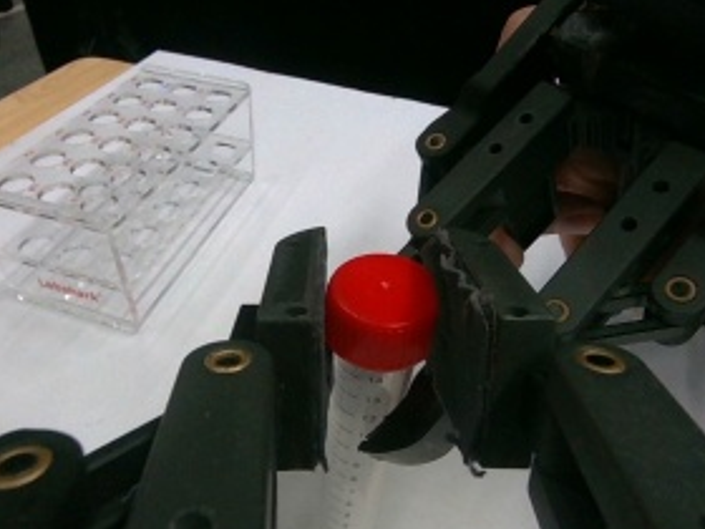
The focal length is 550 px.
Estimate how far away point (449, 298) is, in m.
0.090
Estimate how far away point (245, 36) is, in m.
1.165
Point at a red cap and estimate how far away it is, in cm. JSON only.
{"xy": [383, 290], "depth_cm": 10.0}
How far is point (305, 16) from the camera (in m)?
1.043
